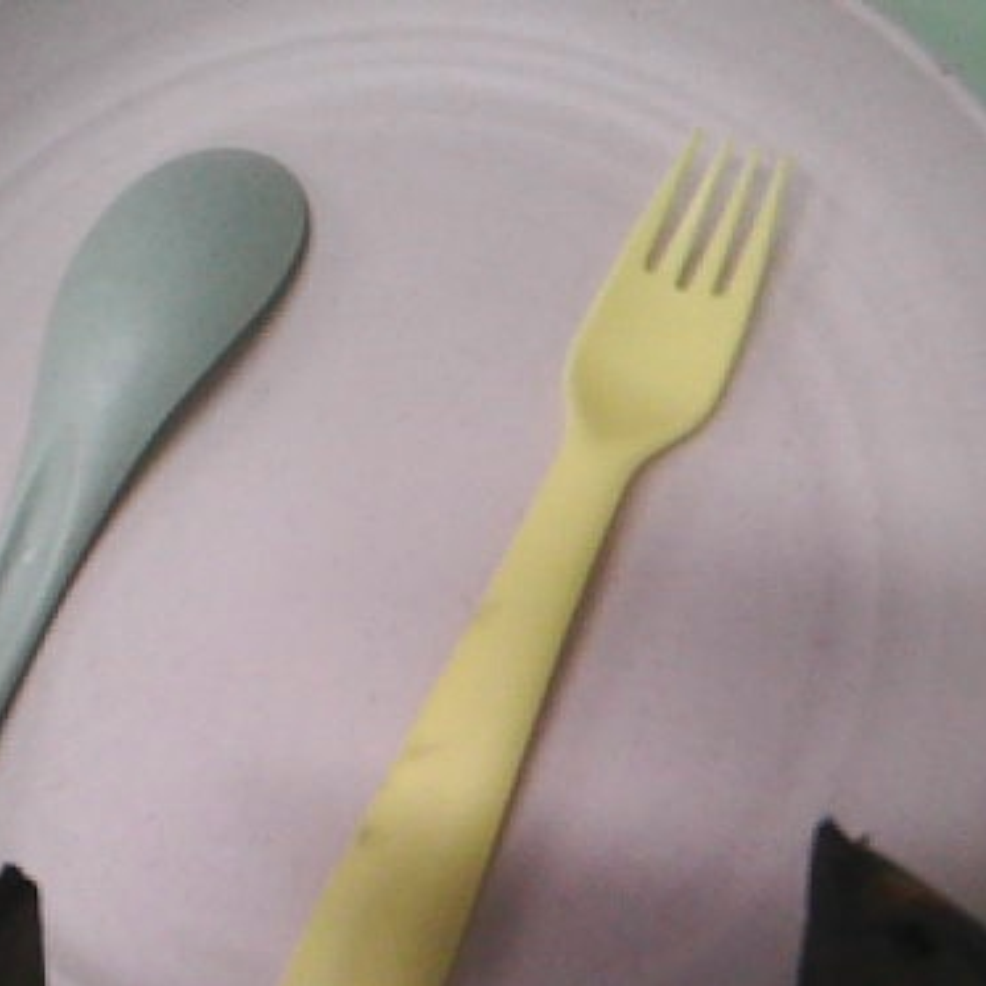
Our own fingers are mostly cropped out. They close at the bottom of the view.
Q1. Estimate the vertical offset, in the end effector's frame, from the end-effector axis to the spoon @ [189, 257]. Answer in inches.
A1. Go 1.9 in up.

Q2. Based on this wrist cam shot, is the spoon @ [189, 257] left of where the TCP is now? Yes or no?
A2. yes

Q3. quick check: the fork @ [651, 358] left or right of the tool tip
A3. Looks like right.

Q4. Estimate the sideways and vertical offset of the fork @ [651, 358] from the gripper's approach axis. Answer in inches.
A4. Move 1.6 in right and 1.3 in up.

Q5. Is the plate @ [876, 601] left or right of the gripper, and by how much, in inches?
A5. Roughly 2.9 in right for the plate @ [876, 601].

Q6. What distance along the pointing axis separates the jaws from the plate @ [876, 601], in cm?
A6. 9.4 cm in the pointing direction.

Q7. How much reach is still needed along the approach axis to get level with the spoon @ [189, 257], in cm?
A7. The spoon @ [189, 257] is 12.8 cm ahead.

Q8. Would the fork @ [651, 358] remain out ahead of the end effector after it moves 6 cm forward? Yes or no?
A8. yes

